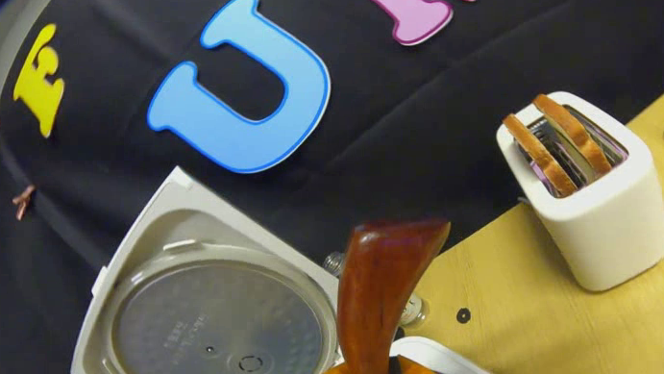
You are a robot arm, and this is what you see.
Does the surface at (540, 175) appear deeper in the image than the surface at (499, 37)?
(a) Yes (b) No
(b)
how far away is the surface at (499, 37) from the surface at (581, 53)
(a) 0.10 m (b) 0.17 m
(b)
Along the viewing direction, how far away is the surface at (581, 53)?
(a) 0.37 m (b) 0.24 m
(a)
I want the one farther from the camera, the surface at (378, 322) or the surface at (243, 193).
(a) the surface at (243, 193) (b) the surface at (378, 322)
(a)
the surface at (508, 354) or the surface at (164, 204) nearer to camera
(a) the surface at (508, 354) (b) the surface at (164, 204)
(b)
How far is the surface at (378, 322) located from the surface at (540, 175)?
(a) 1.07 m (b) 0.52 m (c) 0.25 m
(c)
